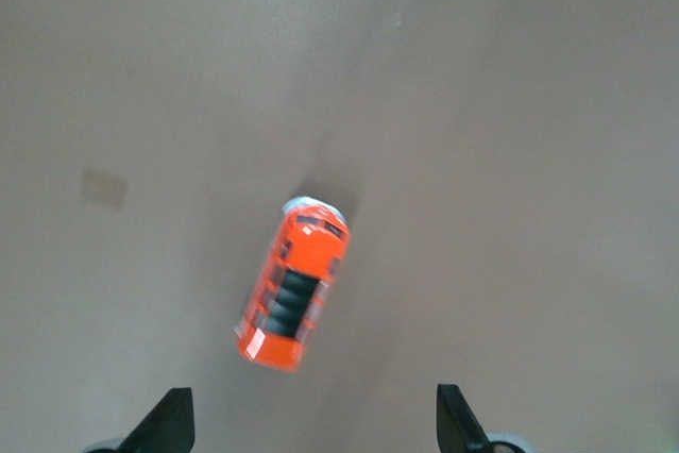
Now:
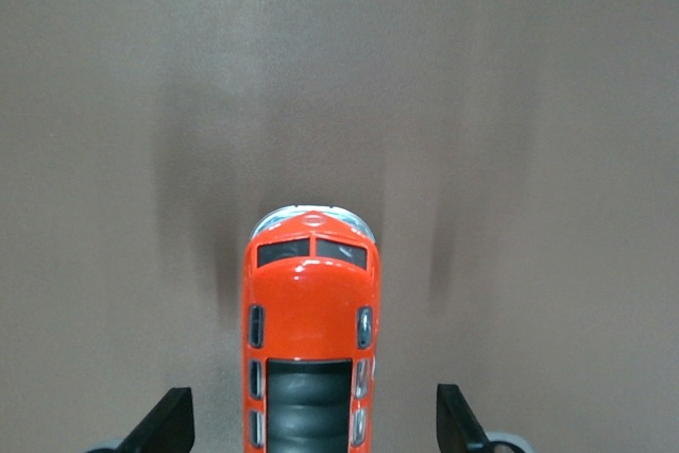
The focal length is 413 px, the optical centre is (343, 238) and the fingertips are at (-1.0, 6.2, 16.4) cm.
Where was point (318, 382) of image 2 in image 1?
[304, 282]
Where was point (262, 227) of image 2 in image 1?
[297, 205]
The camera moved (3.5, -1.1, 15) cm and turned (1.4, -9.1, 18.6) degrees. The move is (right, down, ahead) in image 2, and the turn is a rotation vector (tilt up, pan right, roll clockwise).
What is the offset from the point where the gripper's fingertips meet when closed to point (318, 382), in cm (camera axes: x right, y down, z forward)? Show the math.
Match in image 1: (304, 282)
Lens distortion: small
Without the rotation = (304, 282) rotated by (-1.4, 9.1, -18.6) degrees = (386, 292)
Shift in y = 292 − 382 = -90 px
Pixels from centre = 292 − 238 = 54 px
Depth = (focal length × move down − pixels from centre × move ahead) ÷ shift = (413 × (-1.1) − 54 × 15) ÷ (-90) = (-454.3 − 810) ÷ (-90) = -1264.3 ÷ (-90) = 14.0 cm
Right of the camera = (x − centre x) × depth ÷ focal length = (318 − 343) × 14.0 ÷ 413 = -0.8 cm
Down from the camera = (y − centre y) × depth ÷ focal length = (382 − 238) × 14.0 ÷ 413 = 4.9 cm
Offset = (right, down, depth) − fingertips = (-0.8, 4.9, 14.0) − (-1.0, 6.2, 16.4) = (0.2, -1.3, -2.4) cm
Would the fingertips close on that exact spot? maybe
